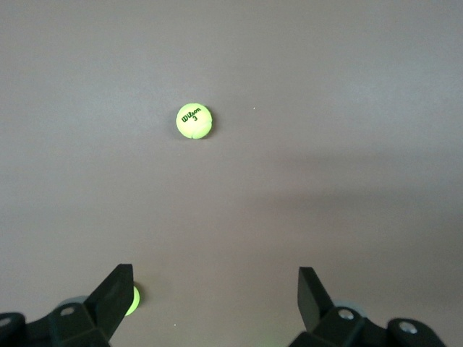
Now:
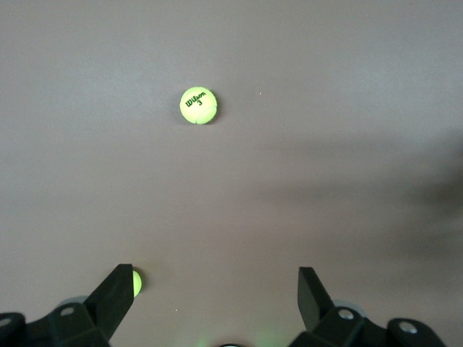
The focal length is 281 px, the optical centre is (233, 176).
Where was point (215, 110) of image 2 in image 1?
[210, 125]
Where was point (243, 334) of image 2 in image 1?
out of view
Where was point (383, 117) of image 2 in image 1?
[374, 129]
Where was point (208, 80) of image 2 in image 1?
[203, 96]
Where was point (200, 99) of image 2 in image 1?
[195, 115]
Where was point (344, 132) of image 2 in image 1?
[337, 144]
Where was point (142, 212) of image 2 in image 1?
[140, 226]
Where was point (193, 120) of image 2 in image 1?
[189, 135]
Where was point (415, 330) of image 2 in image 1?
on the gripper
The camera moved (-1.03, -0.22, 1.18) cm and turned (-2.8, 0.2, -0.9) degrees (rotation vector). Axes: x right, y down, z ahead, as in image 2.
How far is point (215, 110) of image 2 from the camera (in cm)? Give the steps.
Match in image 1: (210, 125)
Lens distortion: small
Without the rotation = (210, 125) rotated by (2.8, -0.2, 0.9) degrees = (210, 110)
Shift in x = 210 - 215 = -5 px, too small to triangulate
Depth by eye ≈ 52.0 cm
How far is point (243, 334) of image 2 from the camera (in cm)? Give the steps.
Match in image 1: out of view, so can't triangulate
Depth by eye ≈ 67.6 cm
